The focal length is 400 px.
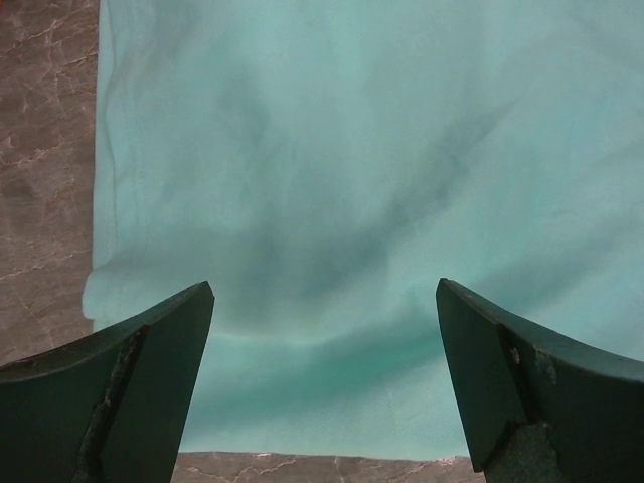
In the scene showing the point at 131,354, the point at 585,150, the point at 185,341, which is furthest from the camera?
the point at 585,150

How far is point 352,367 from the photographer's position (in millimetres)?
225

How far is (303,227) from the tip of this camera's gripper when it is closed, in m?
0.078

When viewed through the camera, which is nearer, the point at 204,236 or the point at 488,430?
the point at 488,430

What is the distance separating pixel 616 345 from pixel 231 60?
27.6 centimetres

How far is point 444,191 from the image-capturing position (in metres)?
0.218

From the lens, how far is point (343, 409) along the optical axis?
0.742 feet

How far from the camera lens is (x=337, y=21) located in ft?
0.728

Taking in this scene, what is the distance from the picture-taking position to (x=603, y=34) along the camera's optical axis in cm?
22.4

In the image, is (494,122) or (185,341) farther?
(494,122)

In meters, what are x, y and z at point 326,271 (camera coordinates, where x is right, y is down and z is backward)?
(-0.001, 0.016, -0.222)

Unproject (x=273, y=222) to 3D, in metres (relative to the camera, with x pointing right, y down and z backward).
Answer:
(-0.031, -0.011, -0.222)

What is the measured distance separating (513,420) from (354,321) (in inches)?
5.39

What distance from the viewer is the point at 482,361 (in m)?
0.106

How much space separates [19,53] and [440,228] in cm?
25.5

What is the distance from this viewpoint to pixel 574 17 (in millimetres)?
223

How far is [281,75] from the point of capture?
222mm

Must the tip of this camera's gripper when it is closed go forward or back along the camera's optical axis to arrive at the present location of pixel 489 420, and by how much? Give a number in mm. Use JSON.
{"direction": "back", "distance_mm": 47}

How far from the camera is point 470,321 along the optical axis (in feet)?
0.378

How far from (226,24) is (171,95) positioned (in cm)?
5.1

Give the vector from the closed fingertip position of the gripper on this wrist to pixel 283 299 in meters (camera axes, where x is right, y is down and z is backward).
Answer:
(-0.023, 0.013, -0.074)

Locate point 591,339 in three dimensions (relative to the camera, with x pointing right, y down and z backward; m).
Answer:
(0.153, 0.056, -0.227)

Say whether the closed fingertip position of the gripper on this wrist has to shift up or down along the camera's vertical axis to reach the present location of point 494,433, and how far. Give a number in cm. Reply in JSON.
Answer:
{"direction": "down", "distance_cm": 2.9}

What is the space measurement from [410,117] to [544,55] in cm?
8.4

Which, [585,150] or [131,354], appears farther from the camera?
[585,150]

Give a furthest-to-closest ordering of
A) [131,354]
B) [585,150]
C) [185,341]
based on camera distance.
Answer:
[585,150]
[185,341]
[131,354]

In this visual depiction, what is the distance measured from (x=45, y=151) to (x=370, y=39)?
0.195 meters
